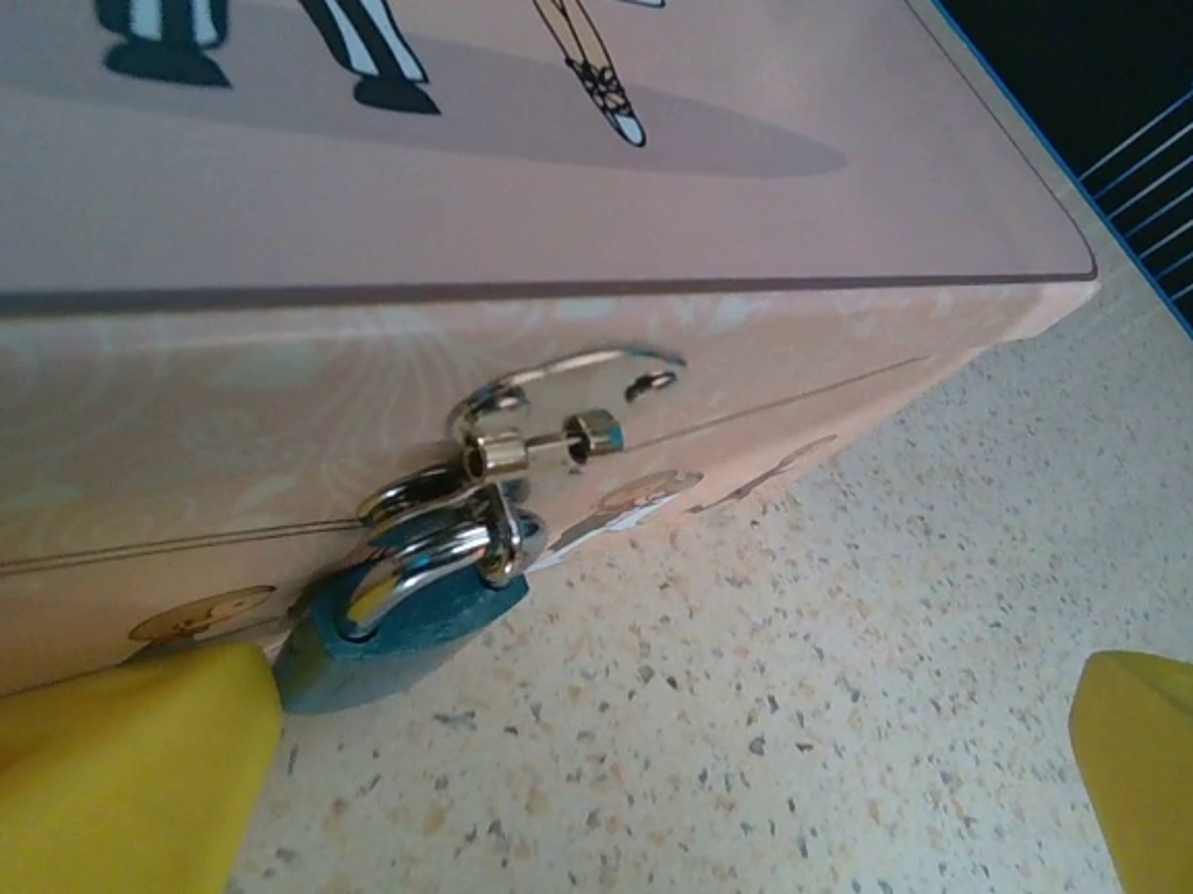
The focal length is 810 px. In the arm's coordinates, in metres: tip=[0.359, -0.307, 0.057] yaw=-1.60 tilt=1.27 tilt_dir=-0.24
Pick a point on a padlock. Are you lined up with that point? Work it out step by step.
Padlock: pixel (402, 630)
Where the gripper would land if it went straight down: (501, 785)
Gap right in the picture: about -0.029 m
Gap up in the picture: about 0.004 m
Picture right, in the arm's axes = (cos(yaw), sin(yaw)) = (cos(-1.60), sin(-1.60)) = (-0.029, -1.000)
Picture up, in the arm's axes = (-sin(yaw), cos(yaw)) = (1.000, -0.029)
Move = gap right * picture right + gap up * picture up = -0.029 * (-0.029, -1.000) + 0.004 * (1.000, -0.029) = (0.005, 0.029) m
New position = tip + move = (0.359, -0.307) + (0.005, 0.029) = (0.364, -0.278) m
Length of the move = sqrt(0.005^2 + 0.029^2) = 0.029 m
Lined up (within 0.02 m)? 0.029 >= 0.02, so no
